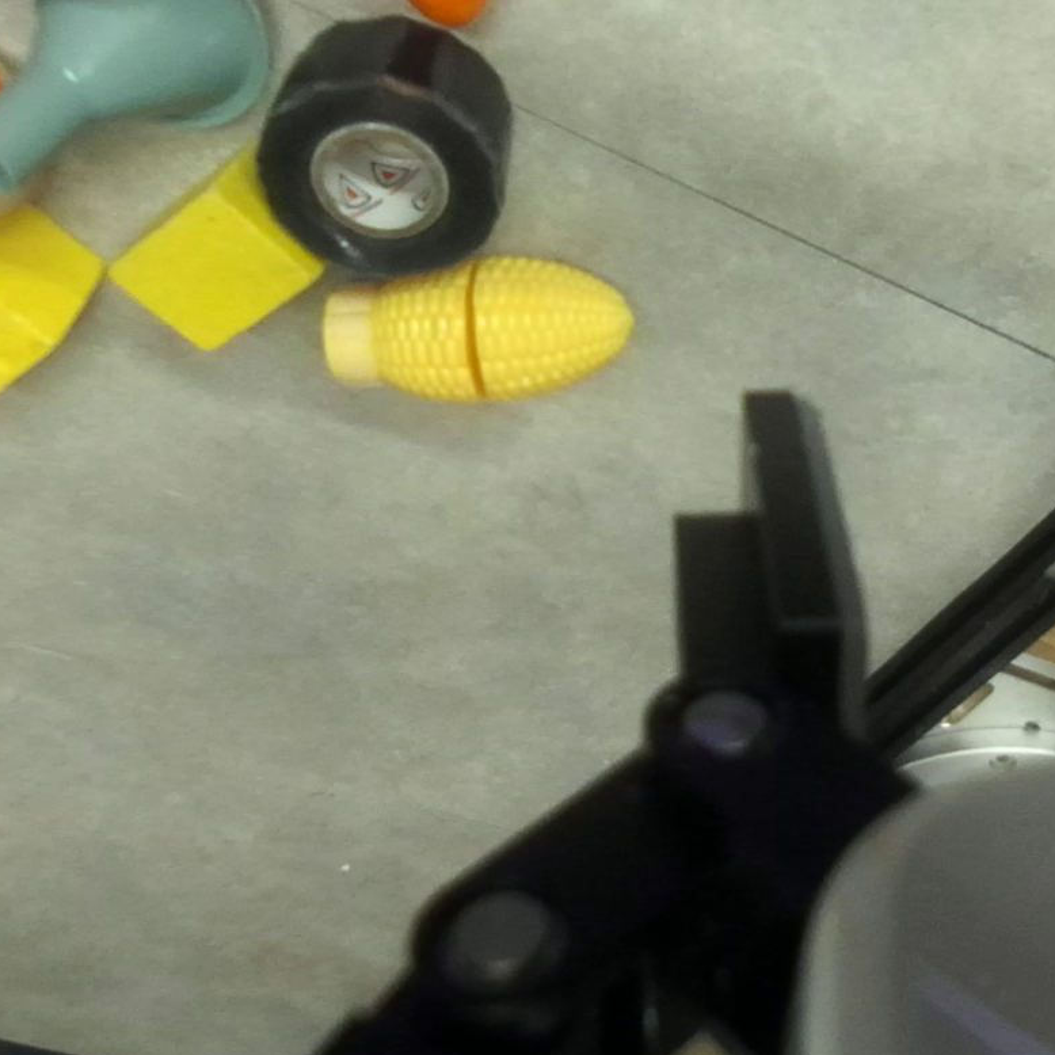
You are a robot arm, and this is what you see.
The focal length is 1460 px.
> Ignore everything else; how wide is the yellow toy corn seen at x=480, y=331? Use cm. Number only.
3.6
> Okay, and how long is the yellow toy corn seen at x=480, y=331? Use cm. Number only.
7.9
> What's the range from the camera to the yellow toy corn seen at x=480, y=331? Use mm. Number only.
362
